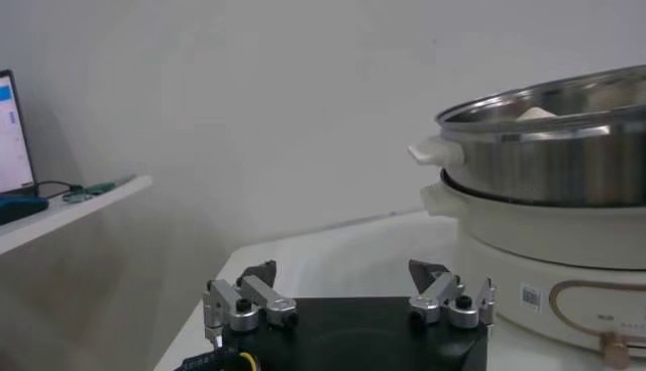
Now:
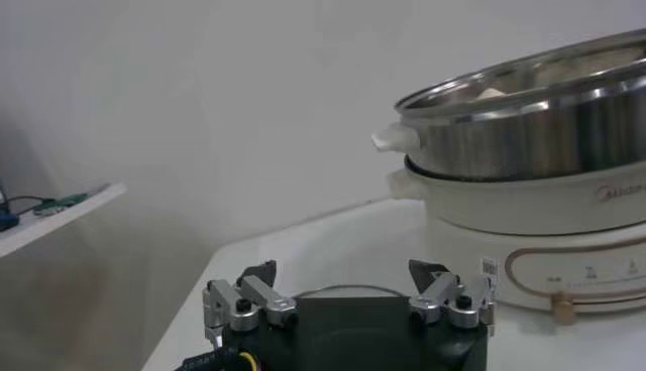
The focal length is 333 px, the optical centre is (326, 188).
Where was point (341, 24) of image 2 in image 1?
[379, 33]
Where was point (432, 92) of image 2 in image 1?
[475, 106]
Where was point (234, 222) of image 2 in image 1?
[254, 224]
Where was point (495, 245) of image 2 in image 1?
[538, 273]
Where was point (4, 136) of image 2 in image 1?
[41, 123]
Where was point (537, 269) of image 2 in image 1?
[585, 304]
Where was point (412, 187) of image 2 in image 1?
[448, 203]
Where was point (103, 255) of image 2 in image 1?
[123, 246]
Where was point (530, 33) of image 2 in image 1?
[575, 53]
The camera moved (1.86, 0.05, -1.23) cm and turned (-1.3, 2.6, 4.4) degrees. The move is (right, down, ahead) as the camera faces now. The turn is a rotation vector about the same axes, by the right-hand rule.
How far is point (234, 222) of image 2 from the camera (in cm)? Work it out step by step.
Match in image 1: (254, 224)
Lens distortion: small
Without the rotation = (254, 224) rotated by (1.3, -2.6, -4.4) degrees = (241, 223)
Disparity in x = 241 - 234 = 7 px, too small to triangulate
Depth by eye ≈ 74.4 cm
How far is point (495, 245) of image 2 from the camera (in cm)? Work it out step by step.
Match in image 1: (538, 273)
Lens distortion: small
Without the rotation = (538, 273) rotated by (1.3, -2.6, -4.4) degrees = (522, 247)
Disparity in x = 522 - 495 = 27 px
Pixels from centre = 522 - 326 = 196 px
Depth = (focal length · move right - pixels from centre · move ahead) / disparity = (333 · 1.86 - 196 · (-1.23)) / 27 = (619.38 - (-241.08)) / 27 = 860.46 / 27 = 31.9 cm
